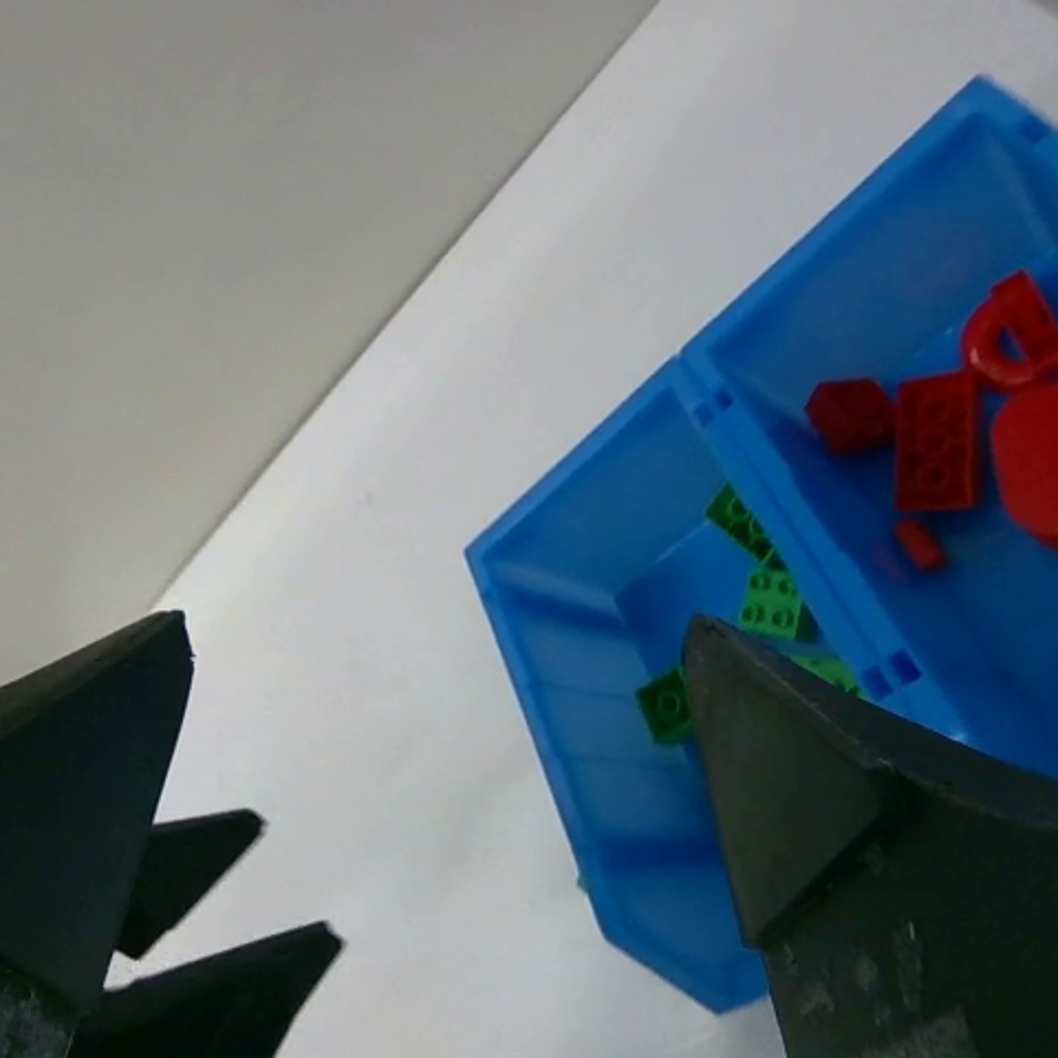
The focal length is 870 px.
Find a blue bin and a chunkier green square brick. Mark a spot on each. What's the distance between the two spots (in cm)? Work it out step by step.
Blue bin: pixel (1008, 651), depth ≈ 36.2 cm
Chunkier green square brick: pixel (664, 706), depth ≈ 44.8 cm
Difference in the image plane ≈ 13.3 cm
Depth difference = 44.8 - 36.2 = 8.6 cm
Distance = sqrt(difference in the image plane^2 + depth difference^2) = sqrt(13.3^2 + 8.6^2) = 15.8 cm
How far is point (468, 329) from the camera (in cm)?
68.5
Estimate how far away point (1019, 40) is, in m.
0.42
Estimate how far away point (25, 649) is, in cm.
97.1
